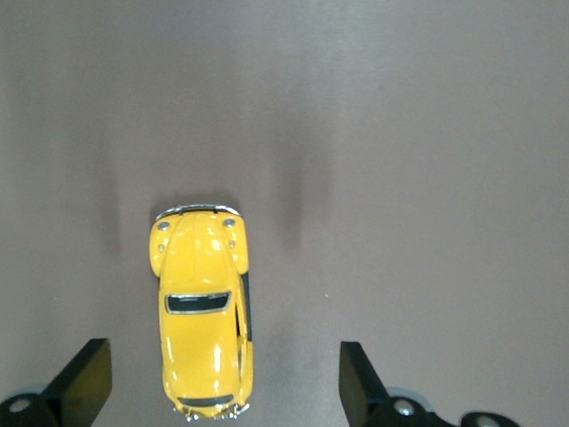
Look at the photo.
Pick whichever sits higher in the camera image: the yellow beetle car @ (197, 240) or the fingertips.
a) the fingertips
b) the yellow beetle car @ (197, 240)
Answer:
b
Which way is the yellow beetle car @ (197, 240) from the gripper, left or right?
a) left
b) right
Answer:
a
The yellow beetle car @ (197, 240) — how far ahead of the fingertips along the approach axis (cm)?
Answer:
0.9 cm
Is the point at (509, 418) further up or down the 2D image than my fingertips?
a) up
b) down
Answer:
b
